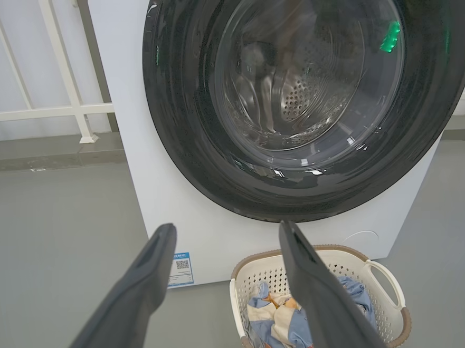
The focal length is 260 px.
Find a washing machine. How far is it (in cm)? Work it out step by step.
Pixel: (286, 96)
Endpoints: (123, 143), (437, 143)
Apparent size = 437 − 123 = 314 px
True size ≈ 50.5 cm
Depth = focal length × true size / apparent size = 260 × 50.5 / 314 = 41.8 cm
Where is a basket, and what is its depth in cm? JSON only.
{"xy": [260, 268], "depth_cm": 53.6}
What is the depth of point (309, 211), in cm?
47.9
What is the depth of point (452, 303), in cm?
55.9
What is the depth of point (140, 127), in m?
0.39
